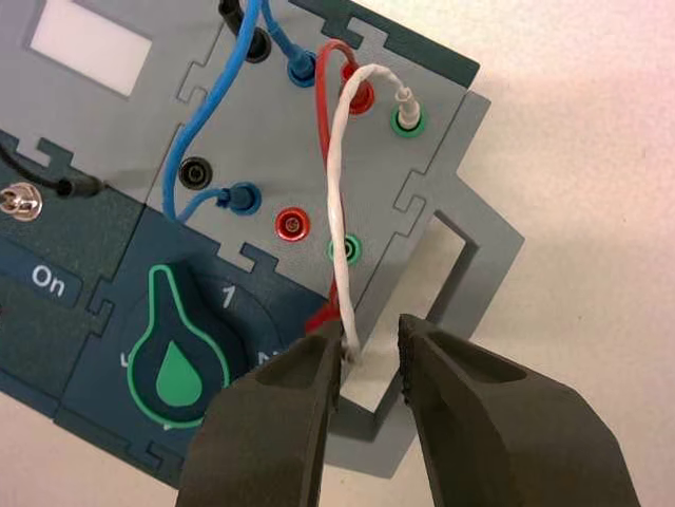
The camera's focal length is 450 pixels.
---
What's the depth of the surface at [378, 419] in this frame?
The depth is 19.8 cm.
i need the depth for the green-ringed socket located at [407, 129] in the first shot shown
Roughly 17.7 cm from the viewpoint.
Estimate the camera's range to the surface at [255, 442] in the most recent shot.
Maybe 7.1 cm.
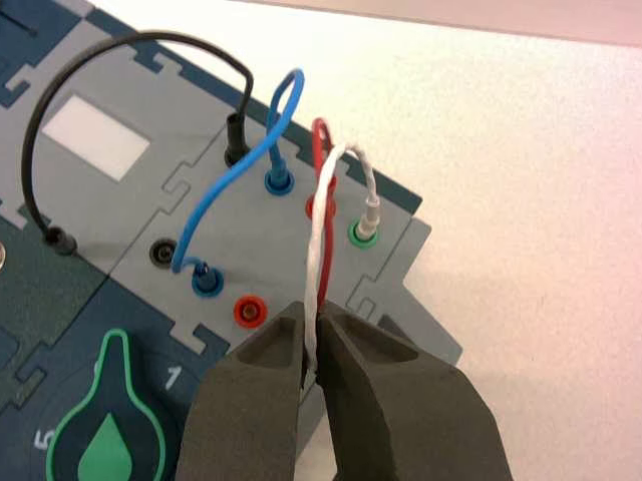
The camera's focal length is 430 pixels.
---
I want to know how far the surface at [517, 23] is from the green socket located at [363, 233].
26.2 cm or so.
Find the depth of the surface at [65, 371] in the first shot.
About 20.4 cm from the camera.
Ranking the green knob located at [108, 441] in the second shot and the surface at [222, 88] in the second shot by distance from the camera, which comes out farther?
The surface at [222, 88] in the second shot is further.
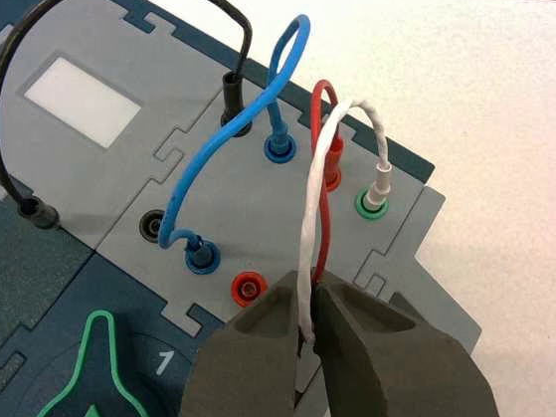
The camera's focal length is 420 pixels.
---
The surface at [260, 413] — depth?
About 6.9 cm.
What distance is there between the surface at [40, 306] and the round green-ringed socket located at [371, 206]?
I'd say 13.7 cm.
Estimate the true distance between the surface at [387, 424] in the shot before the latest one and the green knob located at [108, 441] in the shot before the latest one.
Looks like 12.0 cm.
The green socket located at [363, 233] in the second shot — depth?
Roughly 19.2 cm from the viewpoint.
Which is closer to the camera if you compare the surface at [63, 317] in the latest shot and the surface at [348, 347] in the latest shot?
Should be the surface at [348, 347] in the latest shot.
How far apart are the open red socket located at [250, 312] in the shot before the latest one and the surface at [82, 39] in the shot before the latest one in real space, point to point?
~16.7 cm
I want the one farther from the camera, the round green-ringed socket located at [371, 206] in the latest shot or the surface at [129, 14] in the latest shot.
The surface at [129, 14] in the latest shot is deeper.
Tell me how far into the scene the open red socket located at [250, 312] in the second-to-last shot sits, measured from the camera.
The open red socket located at [250, 312] in the second-to-last shot sits about 18.2 cm away.
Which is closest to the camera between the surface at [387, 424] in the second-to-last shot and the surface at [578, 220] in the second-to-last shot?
The surface at [387, 424] in the second-to-last shot is closest.
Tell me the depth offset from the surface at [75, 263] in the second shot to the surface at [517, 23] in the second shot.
16.3 cm, approximately.
